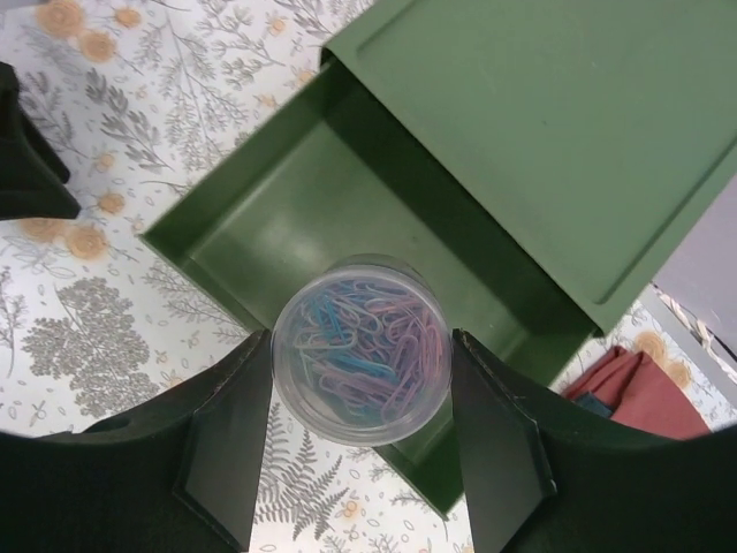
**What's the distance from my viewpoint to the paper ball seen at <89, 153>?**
paper ball not found

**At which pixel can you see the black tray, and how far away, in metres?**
no black tray in this image

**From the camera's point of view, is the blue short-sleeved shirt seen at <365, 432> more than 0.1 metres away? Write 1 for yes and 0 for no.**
can't see any blue short-sleeved shirt

**Does this frame include the open green drawer? Write 1 for yes and 0 for no.**
1

